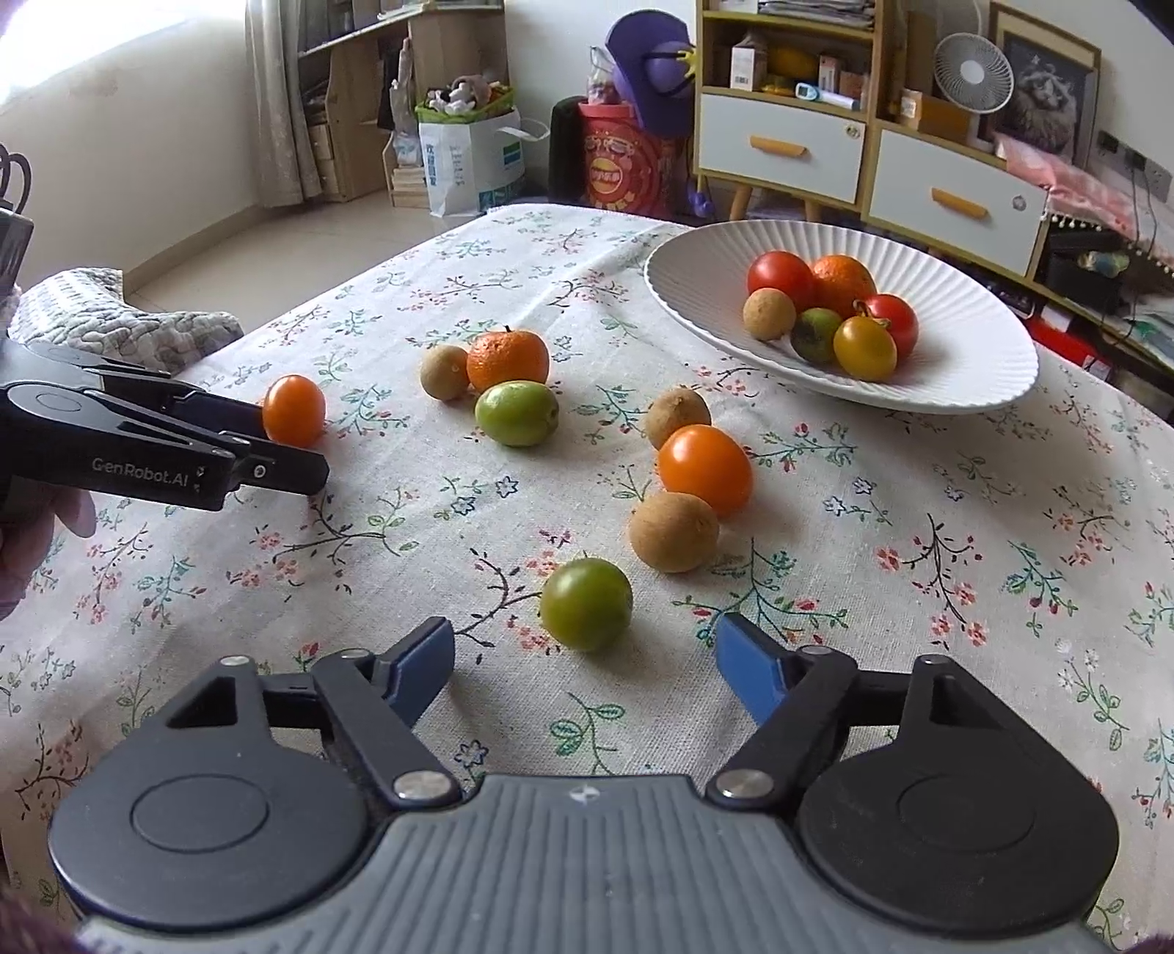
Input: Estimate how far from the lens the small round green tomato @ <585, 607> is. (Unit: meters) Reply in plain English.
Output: The range from the camera to the small round green tomato @ <585, 607> is 0.149 meters.
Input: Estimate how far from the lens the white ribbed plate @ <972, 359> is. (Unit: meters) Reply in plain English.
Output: The range from the camera to the white ribbed plate @ <972, 359> is 0.216 meters.
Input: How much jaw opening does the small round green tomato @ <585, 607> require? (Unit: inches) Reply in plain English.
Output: The span of the small round green tomato @ <585, 607> from edge to edge is 1.1 inches.
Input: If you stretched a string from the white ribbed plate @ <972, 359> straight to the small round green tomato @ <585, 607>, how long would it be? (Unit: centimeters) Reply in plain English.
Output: The segment joining the white ribbed plate @ <972, 359> and the small round green tomato @ <585, 607> has a length of 22.9 centimeters.
